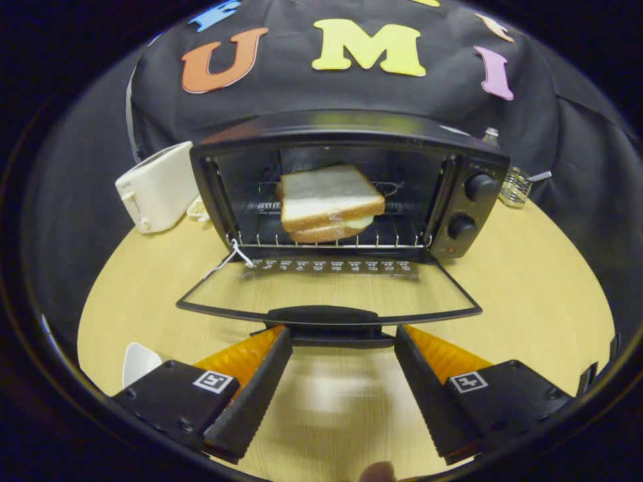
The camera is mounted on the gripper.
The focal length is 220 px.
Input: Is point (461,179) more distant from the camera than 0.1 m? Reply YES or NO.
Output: YES
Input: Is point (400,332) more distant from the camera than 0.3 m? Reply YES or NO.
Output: NO
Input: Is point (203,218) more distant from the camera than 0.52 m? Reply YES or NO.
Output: NO
